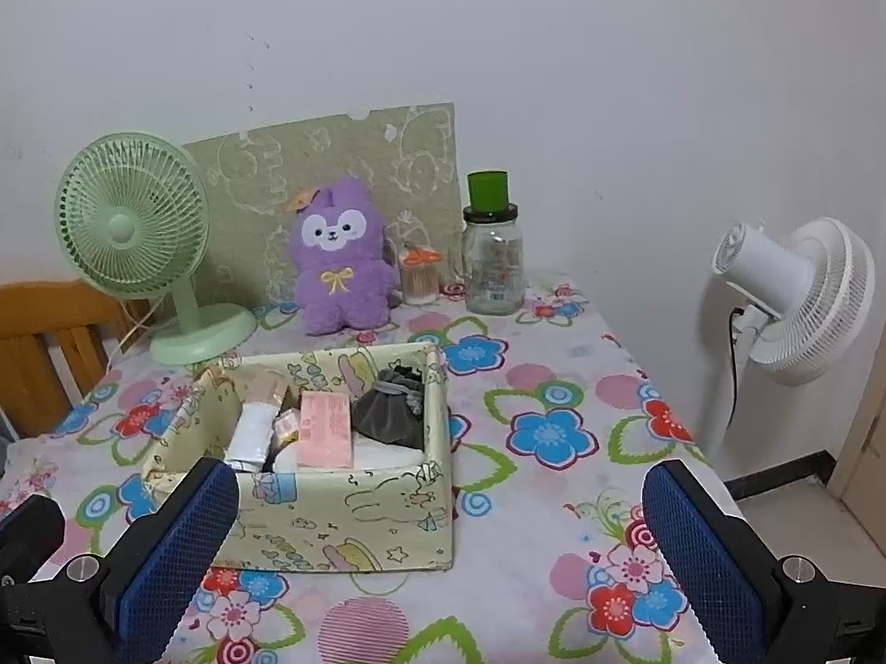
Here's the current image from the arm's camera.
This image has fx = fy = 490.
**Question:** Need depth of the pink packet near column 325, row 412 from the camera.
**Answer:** 0.366 m

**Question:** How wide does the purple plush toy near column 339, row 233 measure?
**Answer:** 0.125 m

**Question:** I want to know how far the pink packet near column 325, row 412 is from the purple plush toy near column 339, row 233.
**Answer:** 0.341 m

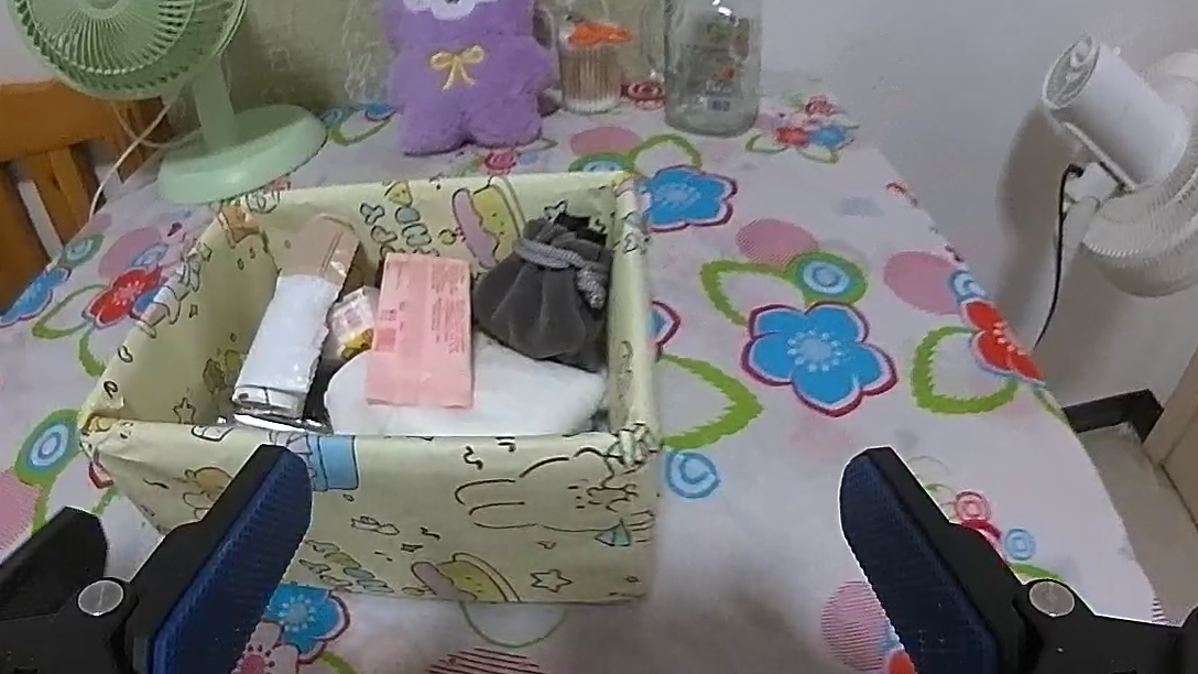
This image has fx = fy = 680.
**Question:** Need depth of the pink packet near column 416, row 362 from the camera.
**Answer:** 0.246 m

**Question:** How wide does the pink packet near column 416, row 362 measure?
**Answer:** 0.038 m

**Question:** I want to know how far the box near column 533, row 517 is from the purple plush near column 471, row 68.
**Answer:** 0.408 m

